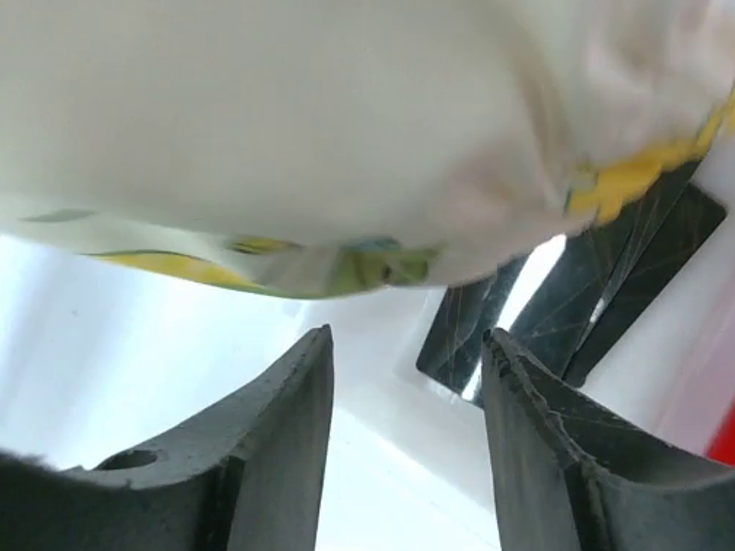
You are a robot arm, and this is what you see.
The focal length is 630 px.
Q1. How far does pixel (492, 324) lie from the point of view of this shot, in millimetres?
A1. I'd estimate 241mm.

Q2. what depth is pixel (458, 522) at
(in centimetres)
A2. 25.2cm.

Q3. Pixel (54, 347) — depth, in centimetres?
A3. It's about 38.5cm away.

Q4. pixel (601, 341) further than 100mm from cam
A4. yes

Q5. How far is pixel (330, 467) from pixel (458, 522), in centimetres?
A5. Just about 6.3cm.

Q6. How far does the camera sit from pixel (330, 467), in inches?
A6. Around 11.2in.

